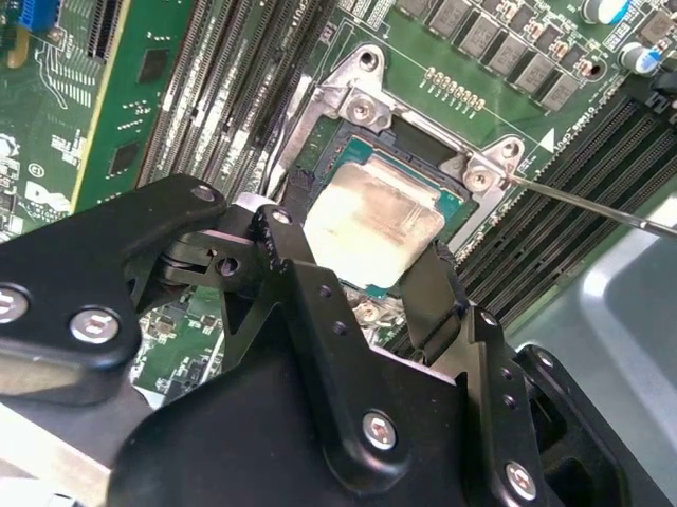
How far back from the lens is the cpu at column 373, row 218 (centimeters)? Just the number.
14.3
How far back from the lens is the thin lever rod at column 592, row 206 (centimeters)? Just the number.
10.9
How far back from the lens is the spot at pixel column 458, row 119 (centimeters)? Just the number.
13.4
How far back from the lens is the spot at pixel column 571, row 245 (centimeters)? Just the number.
16.1
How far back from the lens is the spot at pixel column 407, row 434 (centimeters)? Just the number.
6.4
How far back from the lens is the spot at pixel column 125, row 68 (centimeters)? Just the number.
9.9
